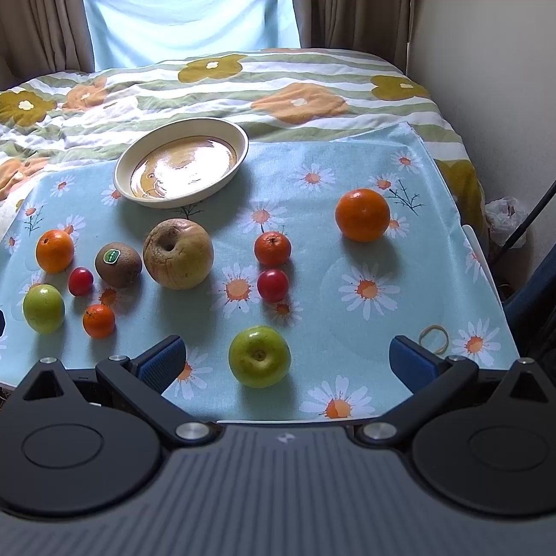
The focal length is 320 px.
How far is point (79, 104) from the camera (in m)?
1.005
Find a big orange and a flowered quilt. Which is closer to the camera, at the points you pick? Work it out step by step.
Big orange: pixel (362, 211), depth ≈ 32.2 cm
Flowered quilt: pixel (56, 122), depth ≈ 91.4 cm
Compare the depths: 32.2 < 91.4
Answer: big orange
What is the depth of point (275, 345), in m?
0.244
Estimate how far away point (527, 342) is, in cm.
34.8
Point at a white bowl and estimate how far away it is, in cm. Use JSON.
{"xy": [215, 128], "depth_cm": 45.9}
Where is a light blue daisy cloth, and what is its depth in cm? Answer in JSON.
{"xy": [355, 296], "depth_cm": 31.6}
